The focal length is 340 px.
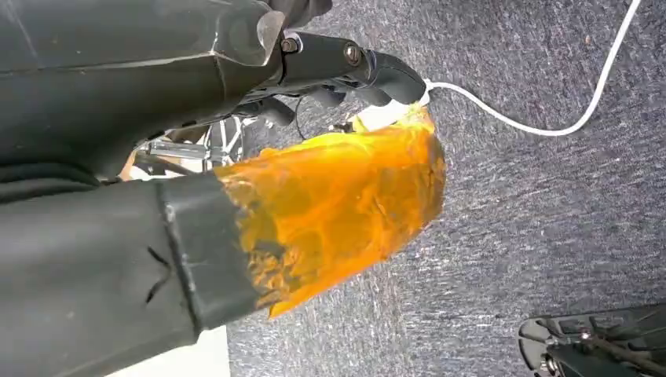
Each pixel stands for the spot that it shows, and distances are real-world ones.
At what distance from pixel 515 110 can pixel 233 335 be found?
110.5cm

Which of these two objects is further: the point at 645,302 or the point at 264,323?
the point at 264,323

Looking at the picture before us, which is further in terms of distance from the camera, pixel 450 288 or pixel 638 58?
pixel 450 288

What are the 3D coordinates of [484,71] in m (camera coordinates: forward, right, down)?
(0.551, 0.241, -0.197)

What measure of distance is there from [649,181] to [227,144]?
3.265 ft

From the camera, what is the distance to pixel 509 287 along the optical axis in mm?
523

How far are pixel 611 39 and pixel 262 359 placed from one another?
1.10 meters

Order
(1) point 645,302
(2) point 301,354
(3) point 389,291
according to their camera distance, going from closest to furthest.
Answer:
(1) point 645,302 < (3) point 389,291 < (2) point 301,354

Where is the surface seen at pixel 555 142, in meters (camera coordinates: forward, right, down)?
(0.478, 0.311, -0.069)

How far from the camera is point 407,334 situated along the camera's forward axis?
657 mm

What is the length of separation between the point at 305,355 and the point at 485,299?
533mm

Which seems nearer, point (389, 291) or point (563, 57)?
point (563, 57)

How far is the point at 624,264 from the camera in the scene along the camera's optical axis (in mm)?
421

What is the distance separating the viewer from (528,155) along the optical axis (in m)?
0.50

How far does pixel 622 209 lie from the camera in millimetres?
424

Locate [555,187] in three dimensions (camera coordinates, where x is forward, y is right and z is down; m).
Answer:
(0.479, 0.311, -0.004)

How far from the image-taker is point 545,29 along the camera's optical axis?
19.26 inches

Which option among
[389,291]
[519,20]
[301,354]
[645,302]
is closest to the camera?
[645,302]

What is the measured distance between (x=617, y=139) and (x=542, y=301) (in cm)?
24.5

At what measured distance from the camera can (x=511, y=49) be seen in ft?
1.71

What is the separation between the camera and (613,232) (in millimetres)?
430

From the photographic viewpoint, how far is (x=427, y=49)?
62.9 centimetres

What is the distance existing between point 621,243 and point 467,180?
0.22 metres
